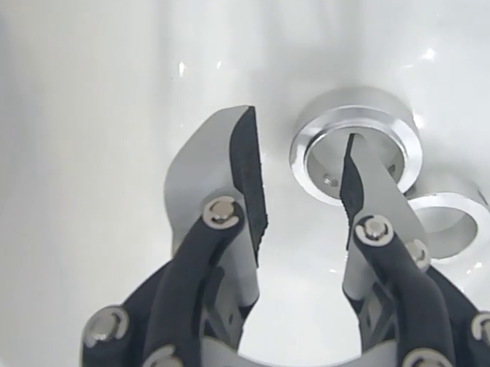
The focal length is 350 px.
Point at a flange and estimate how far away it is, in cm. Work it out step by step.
Location: (369, 112)
Endpoints: (289, 156), (417, 132)
Size in the image = sqrt((417 - 289)**2 + (156 - 132)**2) = 130 px
Physical size ~ 4.7 cm
Distance = focal length * physical size / size in the image = 350 * 4.7 / 130 = 12.7 cm
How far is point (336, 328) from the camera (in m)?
0.235
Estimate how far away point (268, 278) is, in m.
0.206
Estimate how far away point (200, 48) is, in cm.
12.4
